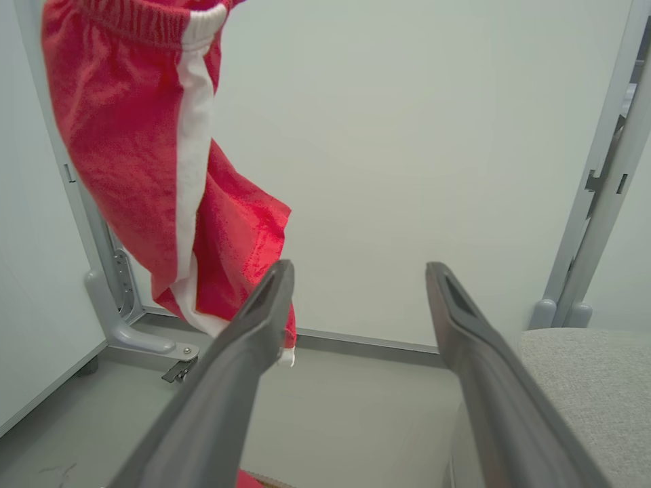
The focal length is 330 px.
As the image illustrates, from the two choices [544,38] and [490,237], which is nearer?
[544,38]

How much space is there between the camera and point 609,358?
0.331m

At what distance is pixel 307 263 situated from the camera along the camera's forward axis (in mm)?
726

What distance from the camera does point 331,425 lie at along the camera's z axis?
25.52 inches

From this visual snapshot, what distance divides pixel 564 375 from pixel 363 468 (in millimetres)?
399

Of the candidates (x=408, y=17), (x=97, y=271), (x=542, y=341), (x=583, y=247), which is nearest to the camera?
(x=542, y=341)

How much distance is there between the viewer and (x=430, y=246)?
25.54 inches

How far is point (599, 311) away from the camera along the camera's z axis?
61.9 centimetres

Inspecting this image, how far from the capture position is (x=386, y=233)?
0.659 m

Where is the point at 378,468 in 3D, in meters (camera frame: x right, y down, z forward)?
(0.093, 0.394, 0.570)

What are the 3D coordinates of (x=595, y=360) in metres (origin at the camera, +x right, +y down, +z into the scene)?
(0.289, 0.126, 0.330)

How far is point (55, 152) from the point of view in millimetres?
600

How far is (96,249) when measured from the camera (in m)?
0.710

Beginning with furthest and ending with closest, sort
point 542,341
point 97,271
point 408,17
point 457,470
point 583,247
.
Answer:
point 97,271 > point 583,247 > point 408,17 > point 457,470 > point 542,341

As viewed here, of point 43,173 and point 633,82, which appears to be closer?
point 633,82

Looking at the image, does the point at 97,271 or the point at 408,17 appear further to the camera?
the point at 97,271

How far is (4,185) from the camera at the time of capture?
529mm

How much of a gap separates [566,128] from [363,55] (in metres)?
0.361

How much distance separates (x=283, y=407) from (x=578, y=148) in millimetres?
736

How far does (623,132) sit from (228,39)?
0.683 meters

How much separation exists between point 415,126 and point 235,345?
571 millimetres

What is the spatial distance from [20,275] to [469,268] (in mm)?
805

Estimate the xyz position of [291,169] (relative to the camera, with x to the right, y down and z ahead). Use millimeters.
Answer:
(-64, -144, 650)
